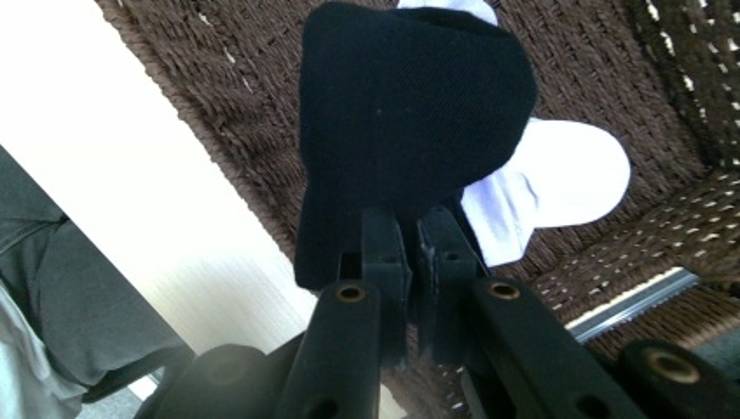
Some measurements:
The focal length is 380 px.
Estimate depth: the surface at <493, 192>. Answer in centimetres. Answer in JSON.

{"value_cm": 27.4}

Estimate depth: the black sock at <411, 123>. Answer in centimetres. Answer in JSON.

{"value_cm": 9.5}

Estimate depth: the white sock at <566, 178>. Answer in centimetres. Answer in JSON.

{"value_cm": 27.1}

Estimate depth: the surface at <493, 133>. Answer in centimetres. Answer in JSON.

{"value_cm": 9.4}

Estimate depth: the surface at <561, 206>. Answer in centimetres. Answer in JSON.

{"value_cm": 27.8}

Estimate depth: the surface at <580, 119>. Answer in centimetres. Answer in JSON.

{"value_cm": 26.9}

